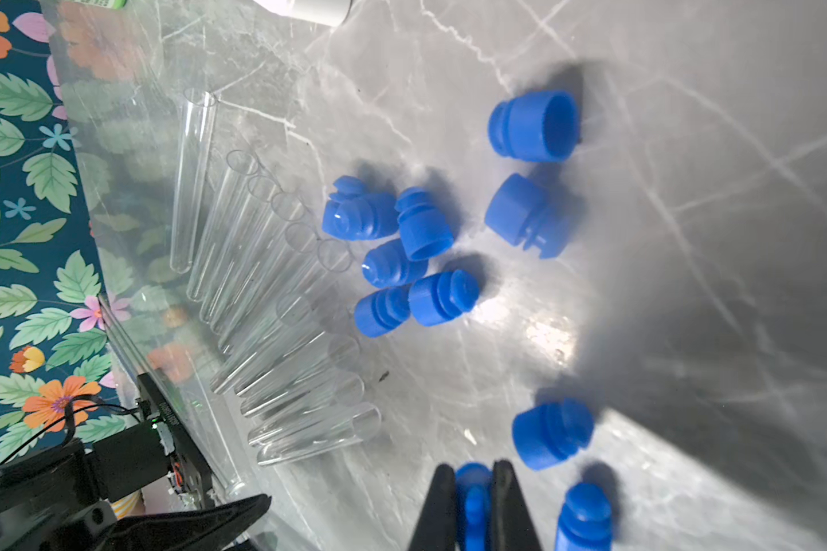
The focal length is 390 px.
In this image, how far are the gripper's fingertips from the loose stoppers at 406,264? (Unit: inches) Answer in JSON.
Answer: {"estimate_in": 2.6}
